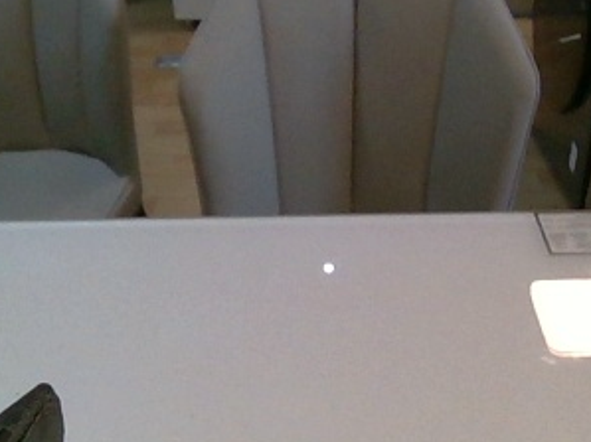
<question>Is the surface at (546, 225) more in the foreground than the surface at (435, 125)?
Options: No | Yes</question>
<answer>Yes</answer>
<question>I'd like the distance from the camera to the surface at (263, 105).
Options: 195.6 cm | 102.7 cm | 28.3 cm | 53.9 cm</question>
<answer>102.7 cm</answer>
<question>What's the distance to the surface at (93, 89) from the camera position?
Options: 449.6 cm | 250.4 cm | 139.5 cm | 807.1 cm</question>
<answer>139.5 cm</answer>
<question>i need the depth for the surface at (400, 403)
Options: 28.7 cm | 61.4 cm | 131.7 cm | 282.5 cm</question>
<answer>61.4 cm</answer>
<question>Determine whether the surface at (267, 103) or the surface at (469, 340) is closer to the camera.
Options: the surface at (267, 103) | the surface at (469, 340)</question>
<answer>the surface at (469, 340)</answer>
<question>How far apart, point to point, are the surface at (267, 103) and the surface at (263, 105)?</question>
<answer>0.6 cm</answer>
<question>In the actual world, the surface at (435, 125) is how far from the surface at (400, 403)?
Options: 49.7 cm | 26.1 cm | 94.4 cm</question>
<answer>49.7 cm</answer>
